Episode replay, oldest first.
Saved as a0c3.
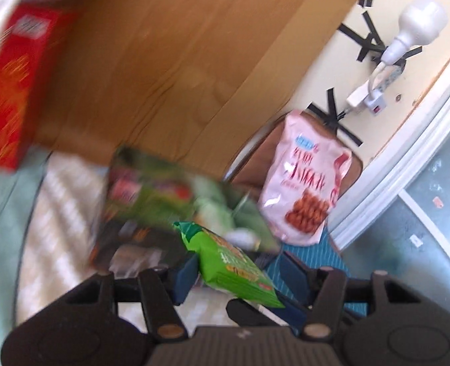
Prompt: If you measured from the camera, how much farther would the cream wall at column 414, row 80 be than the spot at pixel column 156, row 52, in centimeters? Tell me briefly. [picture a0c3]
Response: Close to 18.1 cm.

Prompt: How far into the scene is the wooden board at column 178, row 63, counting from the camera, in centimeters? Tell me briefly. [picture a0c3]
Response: Maybe 32.2 cm.

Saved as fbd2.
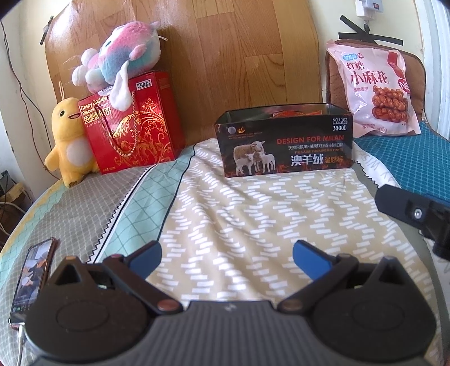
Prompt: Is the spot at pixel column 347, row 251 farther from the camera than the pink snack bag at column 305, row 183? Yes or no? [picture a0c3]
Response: Yes

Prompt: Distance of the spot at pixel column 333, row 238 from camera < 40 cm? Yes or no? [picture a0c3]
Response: No

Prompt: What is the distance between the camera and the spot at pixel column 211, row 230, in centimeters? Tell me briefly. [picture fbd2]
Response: 21.7 cm from the camera.

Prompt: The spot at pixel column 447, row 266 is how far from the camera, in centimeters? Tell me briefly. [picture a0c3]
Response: 39.0 cm or so.

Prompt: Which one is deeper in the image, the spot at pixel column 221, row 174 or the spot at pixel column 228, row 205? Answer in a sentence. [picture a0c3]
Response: The more distant is the spot at pixel column 221, row 174.

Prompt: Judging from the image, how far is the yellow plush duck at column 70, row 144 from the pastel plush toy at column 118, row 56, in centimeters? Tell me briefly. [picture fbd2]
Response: Looks like 24.5 cm.

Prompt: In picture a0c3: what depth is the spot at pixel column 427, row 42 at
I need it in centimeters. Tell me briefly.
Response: 26.6 cm or so.

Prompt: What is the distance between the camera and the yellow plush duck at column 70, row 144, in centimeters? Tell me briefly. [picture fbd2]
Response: Estimated at 38.6 cm.

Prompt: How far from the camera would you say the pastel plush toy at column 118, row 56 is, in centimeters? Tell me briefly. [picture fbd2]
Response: About 28.1 cm from the camera.

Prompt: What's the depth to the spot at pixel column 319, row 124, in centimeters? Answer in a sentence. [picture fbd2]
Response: It's about 25.9 cm away.

